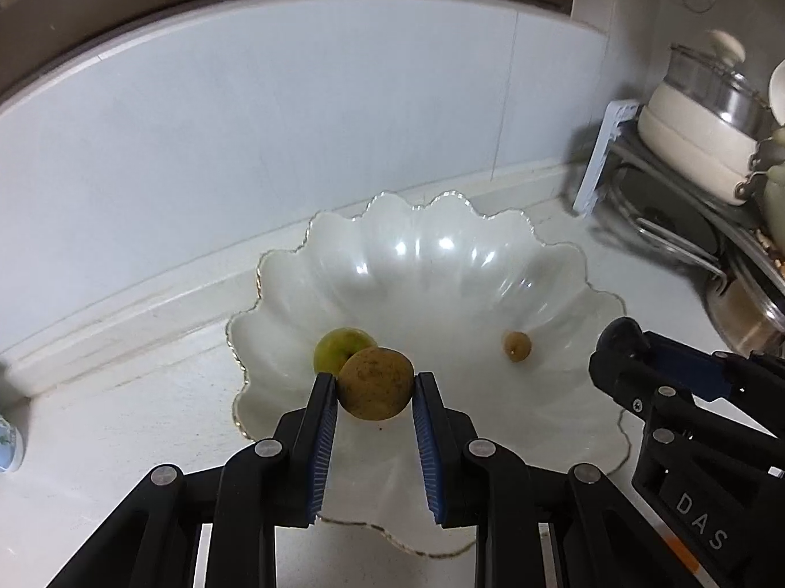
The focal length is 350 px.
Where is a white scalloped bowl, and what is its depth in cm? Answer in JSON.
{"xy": [436, 279], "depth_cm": 31.8}
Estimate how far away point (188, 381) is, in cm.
26.5
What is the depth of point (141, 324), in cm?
26.8
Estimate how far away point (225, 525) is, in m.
0.050
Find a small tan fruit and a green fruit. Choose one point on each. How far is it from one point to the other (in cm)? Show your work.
Small tan fruit: pixel (376, 378), depth: about 11.1 cm
Green fruit: pixel (332, 352), depth: about 22.6 cm
Difference in the image plane: about 3.1 cm
Depth difference = 22.6 - 11.1 = 11.5 cm
Straight-line distance = sqrt(difference in the image plane^2 + depth difference^2) = sqrt(3.1^2 + 11.5^2) = 11.9 cm
